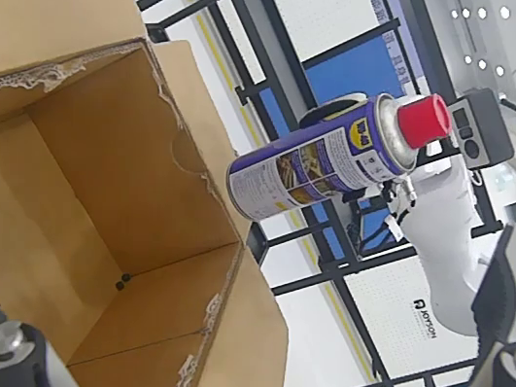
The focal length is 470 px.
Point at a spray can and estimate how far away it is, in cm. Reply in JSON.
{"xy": [362, 147], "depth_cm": 34.5}
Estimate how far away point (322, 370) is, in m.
2.965
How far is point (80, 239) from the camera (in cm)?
48.6
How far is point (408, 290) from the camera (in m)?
3.330
